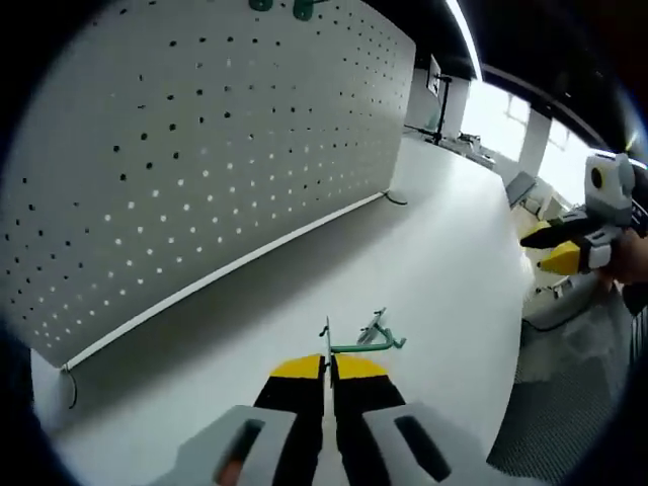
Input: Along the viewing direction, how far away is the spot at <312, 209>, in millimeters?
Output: ~312 millimeters
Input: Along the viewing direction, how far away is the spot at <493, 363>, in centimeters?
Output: ~16.9 centimeters
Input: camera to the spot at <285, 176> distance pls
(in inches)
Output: ~9.5 inches
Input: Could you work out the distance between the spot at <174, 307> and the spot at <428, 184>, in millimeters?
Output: ~677 millimeters
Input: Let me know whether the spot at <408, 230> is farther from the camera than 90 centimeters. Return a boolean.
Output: false
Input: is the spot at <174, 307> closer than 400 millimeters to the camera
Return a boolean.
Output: true
